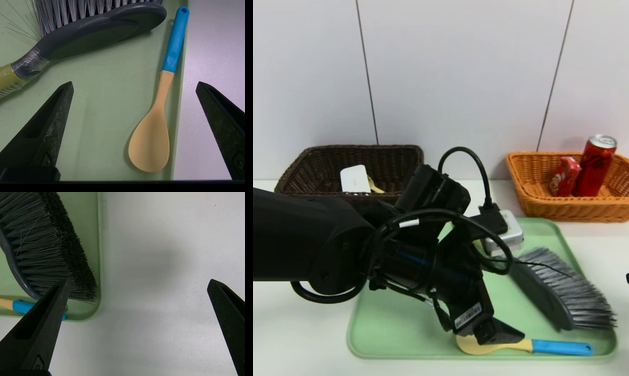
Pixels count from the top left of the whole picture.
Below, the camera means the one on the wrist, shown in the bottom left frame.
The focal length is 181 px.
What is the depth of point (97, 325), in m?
0.23
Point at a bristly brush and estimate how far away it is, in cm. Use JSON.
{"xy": [46, 244], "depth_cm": 17.1}
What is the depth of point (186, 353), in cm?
21.9
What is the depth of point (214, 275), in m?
0.20
